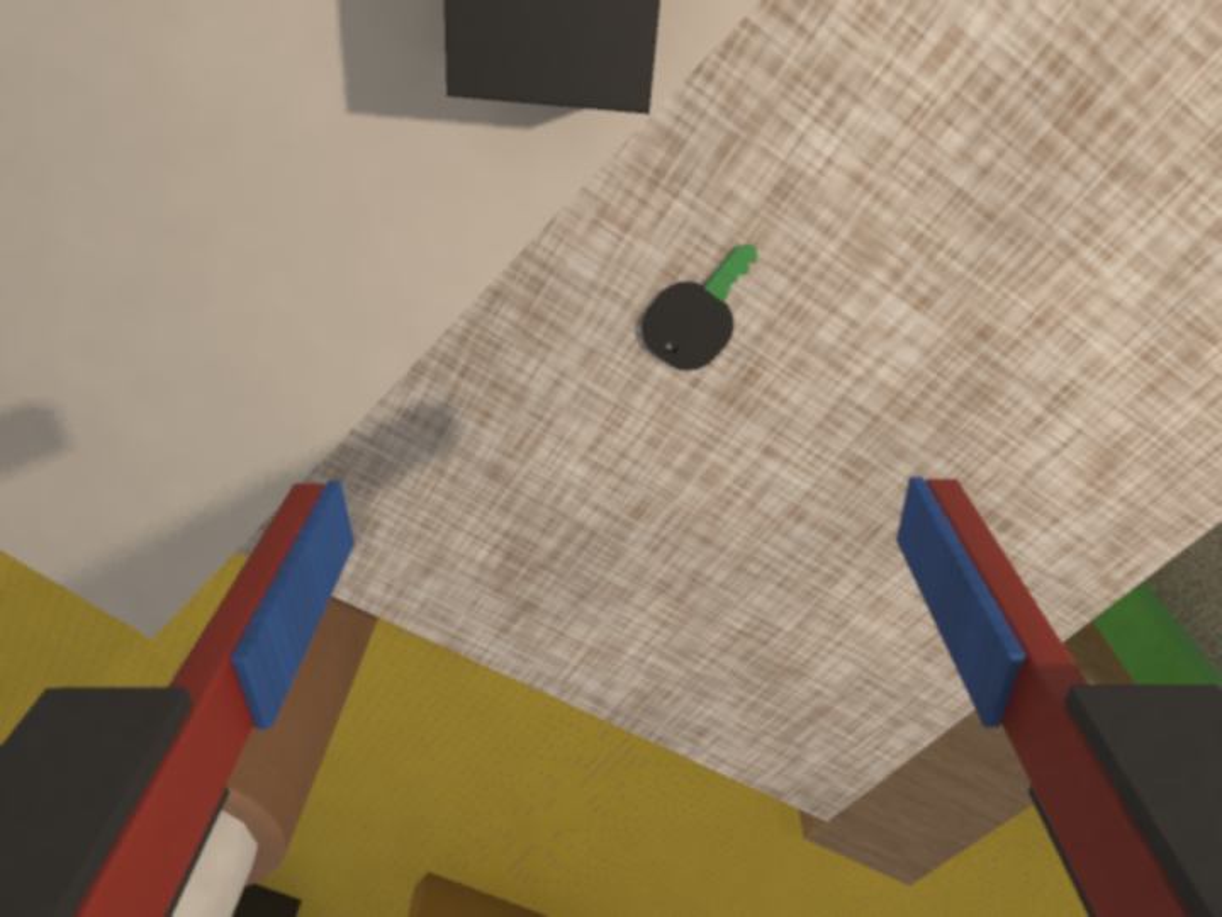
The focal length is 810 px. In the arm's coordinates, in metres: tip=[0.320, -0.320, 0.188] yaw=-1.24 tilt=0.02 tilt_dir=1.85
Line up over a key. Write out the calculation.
Key: at (696, 315)
Where the gripper would land: (631, 245)
Gap right in the picture ≈ 0.021 m
Gap up in the picture ≈ -0.022 m
Picture right, in the arm's axes = (cos(yaw), sin(yaw)) = (cos(-1.24), sin(-1.24)) = (0.325, -0.946)
Picture up, in the arm's axes = (-sin(yaw), cos(yaw)) = (0.946, 0.325)
Move = gap right × picture right + gap up × picture up = 0.021 × (0.325, -0.946) + (-0.022) × (0.946, 0.325) = (-0.014, -0.027) m
Goal = tip + move = (0.320, -0.320) + (-0.014, -0.027) = (0.306, -0.347) m
Distance to move = √((-0.014)² + (-0.027)²) = 0.030 m
Lined up before the move (within 0.02 m)? 0.030 ≥ 0.02, so no
